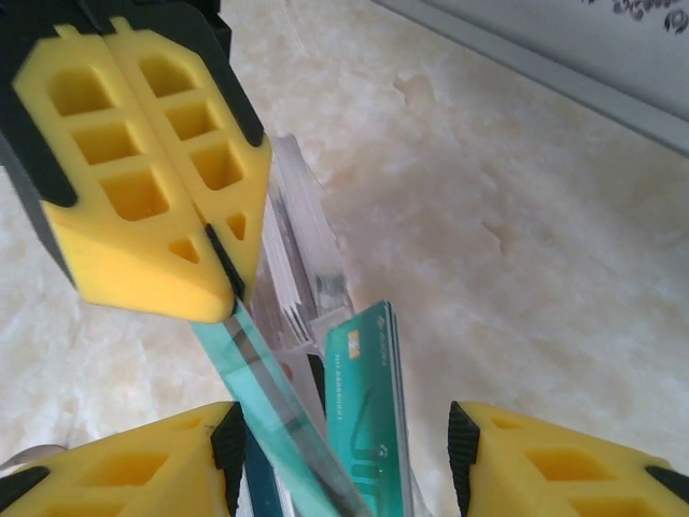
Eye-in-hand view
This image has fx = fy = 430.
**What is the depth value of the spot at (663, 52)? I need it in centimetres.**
Approximately 26 cm

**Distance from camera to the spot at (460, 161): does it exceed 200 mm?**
Yes

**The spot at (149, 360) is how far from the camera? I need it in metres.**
Approximately 0.33 m

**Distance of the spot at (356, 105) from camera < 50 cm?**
Yes

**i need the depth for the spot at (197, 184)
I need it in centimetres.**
Approximately 9 cm

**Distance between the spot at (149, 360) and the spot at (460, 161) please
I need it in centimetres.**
Approximately 28 cm

